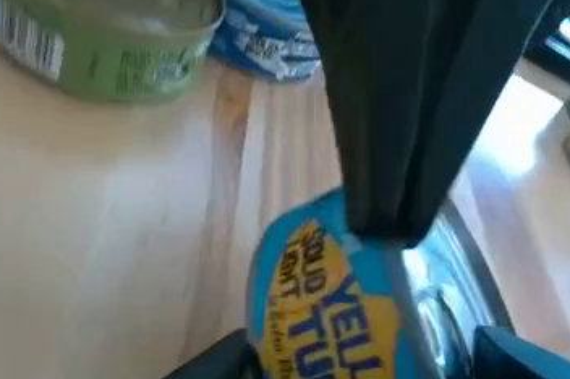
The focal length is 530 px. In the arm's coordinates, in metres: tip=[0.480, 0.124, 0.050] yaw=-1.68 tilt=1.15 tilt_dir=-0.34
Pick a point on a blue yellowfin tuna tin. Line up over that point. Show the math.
Blue yellowfin tuna tin: at (366, 311)
Where the gripper would land: (376, 349)
Gap right in the picture: about -0.017 m
Gap up in the picture: about -0.012 m (measured in the arm's xy plane; from this camera angle, the point appears above the landing spot)
Picture right, in the arm's axes = (cos(yaw), sin(yaw)) = (cos(-1.68), sin(-1.68)) = (-0.109, -0.994)
Picture up, in the arm's axes = (-sin(yaw), cos(yaw)) = (0.994, -0.109)
Move = gap right * picture right + gap up * picture up = -0.017 * (-0.109, -0.994) + (-0.012) * (0.994, -0.109) = (-0.010, 0.018) m
Goal = tip + move = (0.480, 0.124) + (-0.010, 0.018) = (0.470, 0.142) m
Distance to move = sqrt((-0.010)^2 + 0.018^2) = 0.021 m
Lined up already (within 0.02 m)? 0.021 >= 0.02, so no
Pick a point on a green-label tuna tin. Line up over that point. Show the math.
Green-label tuna tin: at (107, 28)
Where the gripper would land: (376, 349)
Gap right in the picture: about -0.081 m
Gap up in the picture: about 0.112 m
Picture right, in the arm's axes = (cos(yaw), sin(yaw)) = (cos(-1.68), sin(-1.68)) = (-0.109, -0.994)
Picture up, in the arm's axes = (-sin(yaw), cos(yaw)) = (0.994, -0.109)
Move = gap right * picture right + gap up * picture up = -0.081 * (-0.109, -0.994) + 0.112 * (0.994, -0.109) = (0.120, 0.068) m
Goal = tip + move = (0.480, 0.124) + (0.120, 0.068) = (0.600, 0.192) m
Distance to move = sqrt(0.120^2 + 0.068^2) = 0.138 m
Lined up already (within 0.02 m)? 0.138 >= 0.02, so no
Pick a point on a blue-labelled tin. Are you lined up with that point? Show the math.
Blue-labelled tin: at (266, 46)
Where the gripper would land: (376, 349)
Gap right in the picture: about -0.024 m
Gap up in the picture: about 0.173 m
Picture right, in the arm's axes = (cos(yaw), sin(yaw)) = (cos(-1.68), sin(-1.68)) = (-0.109, -0.994)
Picture up, in the arm's axes = (-sin(yaw), cos(yaw)) = (0.994, -0.109)
Move = gap right * picture right + gap up * picture up = -0.024 * (-0.109, -0.994) + 0.173 * (0.994, -0.109) = (0.175, 0.005) m
Goal = tip + move = (0.480, 0.124) + (0.175, 0.005) = (0.655, 0.129) m
Distance to move = sqrt(0.175^2 + 0.005^2) = 0.175 m
Lined up (within 0.02 m)? 0.175 >= 0.02, so no
